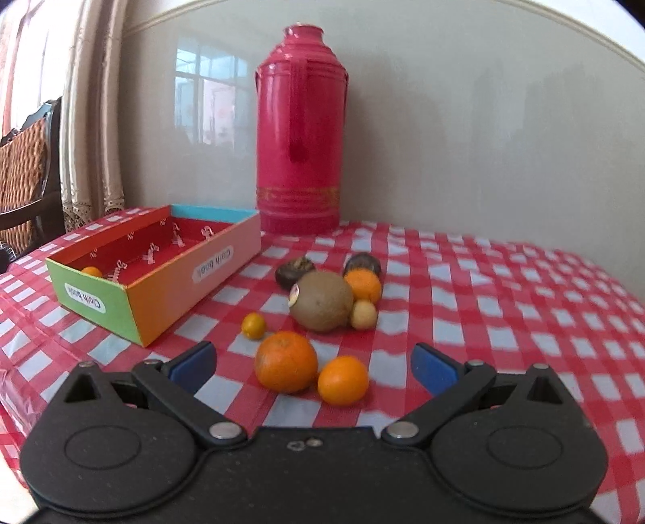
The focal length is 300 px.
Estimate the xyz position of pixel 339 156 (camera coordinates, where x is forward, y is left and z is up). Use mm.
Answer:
(460, -40, 189)

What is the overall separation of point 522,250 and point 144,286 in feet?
1.880

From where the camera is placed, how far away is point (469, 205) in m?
0.511

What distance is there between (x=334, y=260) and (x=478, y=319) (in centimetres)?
19.5

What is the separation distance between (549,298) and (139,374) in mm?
426

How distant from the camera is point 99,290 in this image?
0.657 ft

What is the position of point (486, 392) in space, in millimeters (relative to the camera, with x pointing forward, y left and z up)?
(74, -51, -35)

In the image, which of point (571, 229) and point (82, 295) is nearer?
point (82, 295)

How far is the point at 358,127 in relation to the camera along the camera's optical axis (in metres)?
0.513

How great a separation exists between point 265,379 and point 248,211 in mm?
266

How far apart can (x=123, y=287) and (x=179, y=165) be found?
0.558m

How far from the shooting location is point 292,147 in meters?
0.404

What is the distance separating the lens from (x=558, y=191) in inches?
17.24

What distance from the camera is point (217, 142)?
596mm

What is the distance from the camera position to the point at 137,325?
0.202 m

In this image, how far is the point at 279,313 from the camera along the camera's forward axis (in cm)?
27.4

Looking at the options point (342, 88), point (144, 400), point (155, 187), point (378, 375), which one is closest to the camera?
point (144, 400)

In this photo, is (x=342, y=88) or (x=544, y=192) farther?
(x=544, y=192)

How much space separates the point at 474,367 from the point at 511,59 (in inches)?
24.19

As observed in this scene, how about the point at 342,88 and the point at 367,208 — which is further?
the point at 367,208

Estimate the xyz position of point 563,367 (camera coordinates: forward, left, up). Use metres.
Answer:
(0.190, -0.222, -0.084)

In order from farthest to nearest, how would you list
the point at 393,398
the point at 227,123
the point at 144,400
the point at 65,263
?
the point at 227,123
the point at 65,263
the point at 393,398
the point at 144,400

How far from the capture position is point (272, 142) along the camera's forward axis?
422 mm
